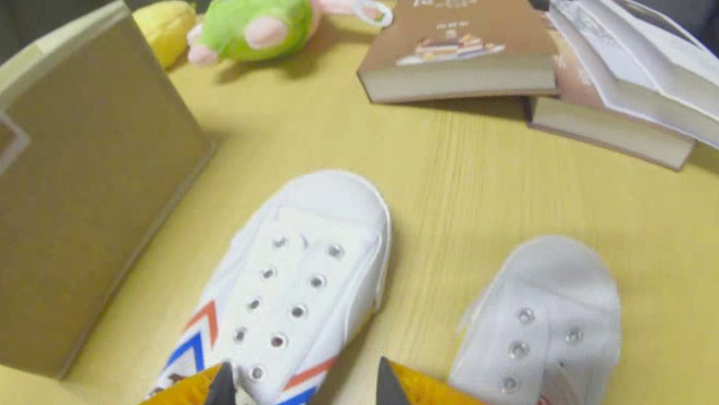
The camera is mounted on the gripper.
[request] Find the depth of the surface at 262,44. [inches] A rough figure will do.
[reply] Roughly 12 inches
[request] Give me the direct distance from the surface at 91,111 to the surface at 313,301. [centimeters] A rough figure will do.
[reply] Roughly 19 centimeters
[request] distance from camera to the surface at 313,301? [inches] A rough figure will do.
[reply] Roughly 6 inches
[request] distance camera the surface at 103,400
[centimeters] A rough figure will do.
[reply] Roughly 17 centimeters
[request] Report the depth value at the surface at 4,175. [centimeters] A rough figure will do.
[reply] Roughly 12 centimeters
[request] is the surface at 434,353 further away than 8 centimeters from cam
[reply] Yes
